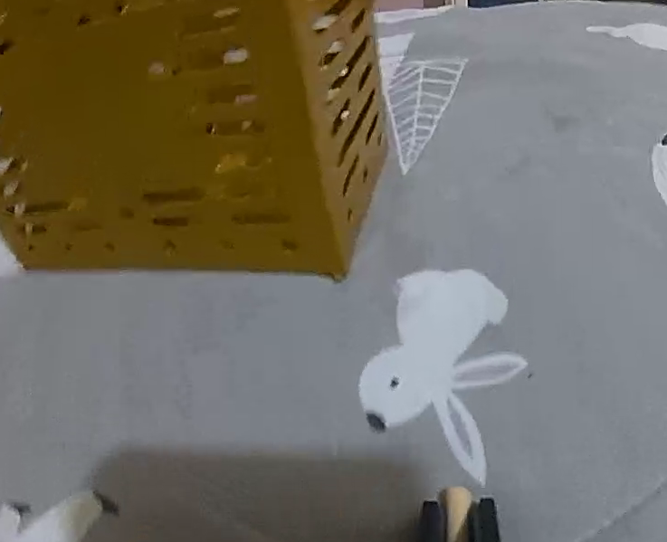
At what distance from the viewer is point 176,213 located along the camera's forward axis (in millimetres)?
175

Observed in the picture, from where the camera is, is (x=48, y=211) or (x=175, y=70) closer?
(x=175, y=70)

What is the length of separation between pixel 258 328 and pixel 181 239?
1.71 inches

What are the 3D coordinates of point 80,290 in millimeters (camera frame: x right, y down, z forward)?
(-98, 4, 200)

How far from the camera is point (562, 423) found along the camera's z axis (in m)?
0.124

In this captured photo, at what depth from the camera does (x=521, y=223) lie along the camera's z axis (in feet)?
0.571

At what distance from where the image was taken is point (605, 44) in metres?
0.253

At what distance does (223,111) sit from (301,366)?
7.3 centimetres

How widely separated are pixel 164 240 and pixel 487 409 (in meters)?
0.119

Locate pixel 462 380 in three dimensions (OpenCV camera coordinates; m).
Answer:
(0.033, 0.028, 0.139)

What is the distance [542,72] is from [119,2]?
0.189 metres

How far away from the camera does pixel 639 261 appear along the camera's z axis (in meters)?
0.154

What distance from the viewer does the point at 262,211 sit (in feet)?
0.543

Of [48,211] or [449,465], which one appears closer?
[449,465]

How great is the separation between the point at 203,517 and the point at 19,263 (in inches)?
6.32

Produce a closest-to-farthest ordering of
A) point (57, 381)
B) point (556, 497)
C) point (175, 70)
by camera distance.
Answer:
point (556, 497), point (175, 70), point (57, 381)

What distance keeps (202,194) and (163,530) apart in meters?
0.095

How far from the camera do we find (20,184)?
18.1cm

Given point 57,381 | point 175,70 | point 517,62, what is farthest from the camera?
point 517,62

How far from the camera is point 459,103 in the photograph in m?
0.229

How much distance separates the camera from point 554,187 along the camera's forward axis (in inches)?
7.22

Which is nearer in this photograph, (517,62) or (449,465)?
(449,465)

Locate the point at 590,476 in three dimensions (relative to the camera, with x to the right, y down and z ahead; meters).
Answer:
(0.059, 0.047, 0.114)
